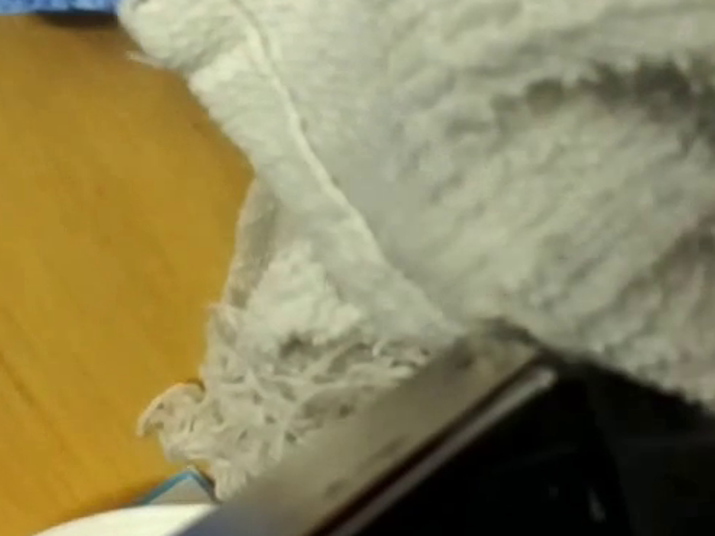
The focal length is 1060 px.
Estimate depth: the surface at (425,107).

Around 112 mm.

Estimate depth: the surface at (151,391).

Around 230 mm.

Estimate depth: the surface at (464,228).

Around 113 mm.

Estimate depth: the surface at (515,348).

Around 120 mm.

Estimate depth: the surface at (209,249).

Around 207 mm.

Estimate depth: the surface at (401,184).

Around 118 mm.

